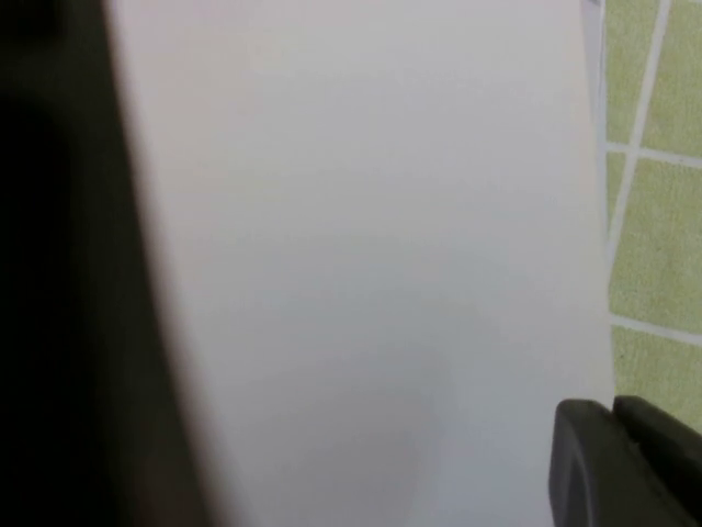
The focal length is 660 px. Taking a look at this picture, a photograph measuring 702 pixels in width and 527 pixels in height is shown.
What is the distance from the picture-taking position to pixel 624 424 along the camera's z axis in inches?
3.82

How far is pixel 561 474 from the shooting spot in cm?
11.1

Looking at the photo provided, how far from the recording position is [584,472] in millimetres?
92

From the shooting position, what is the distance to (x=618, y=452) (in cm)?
8.8

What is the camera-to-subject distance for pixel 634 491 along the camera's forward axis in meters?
0.079

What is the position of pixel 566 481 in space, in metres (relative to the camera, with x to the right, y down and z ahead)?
(0.035, 0.033, 0.106)

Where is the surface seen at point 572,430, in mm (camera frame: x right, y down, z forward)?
(35, 24, 103)

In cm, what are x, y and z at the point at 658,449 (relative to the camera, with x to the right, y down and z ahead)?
(4.2, 2.4, 9.1)

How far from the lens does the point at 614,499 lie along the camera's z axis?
0.255ft

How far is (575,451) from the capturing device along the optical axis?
100 mm

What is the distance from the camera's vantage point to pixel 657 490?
7.9 centimetres

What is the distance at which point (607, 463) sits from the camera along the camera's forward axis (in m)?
0.086
